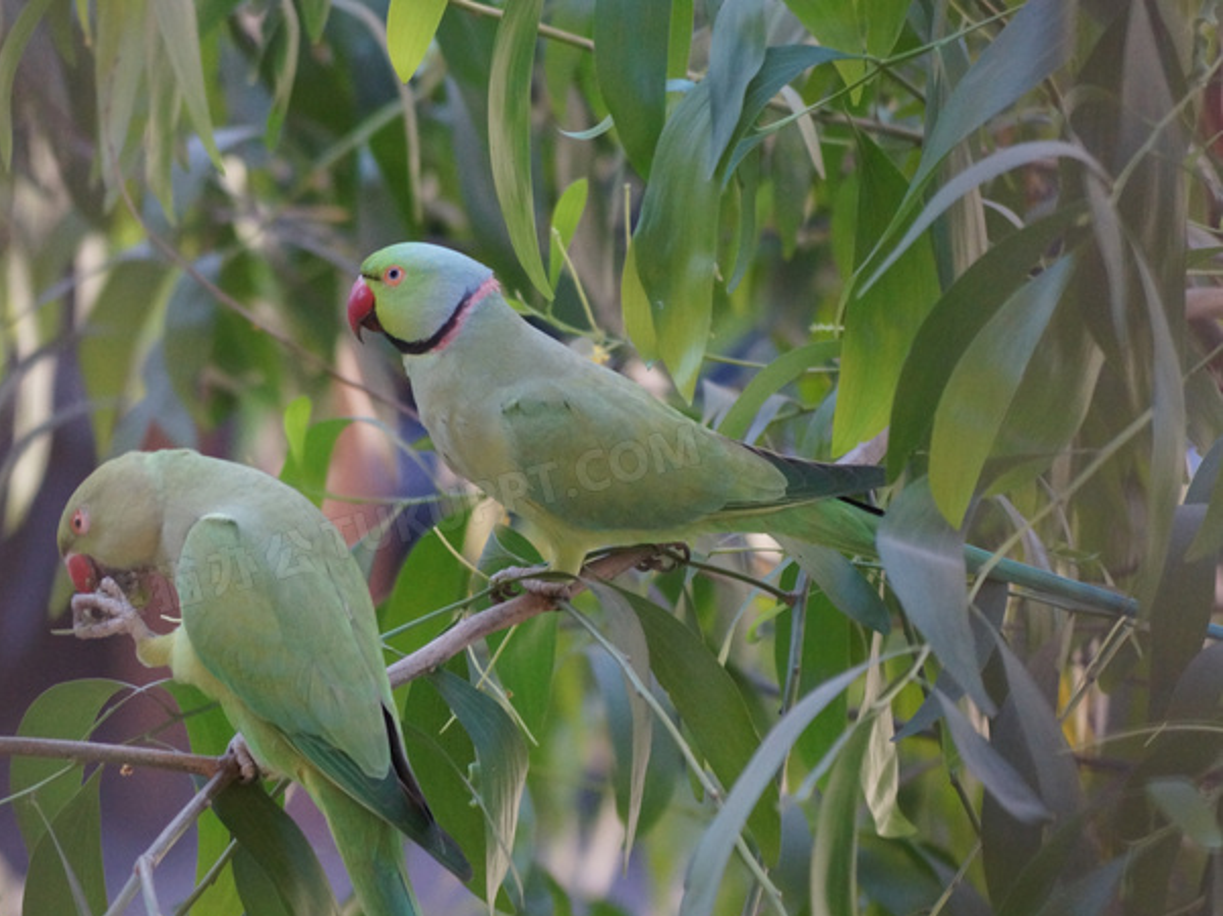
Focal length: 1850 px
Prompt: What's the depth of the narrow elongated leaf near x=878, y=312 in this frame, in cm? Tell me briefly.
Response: Depth: 77.8 centimeters.

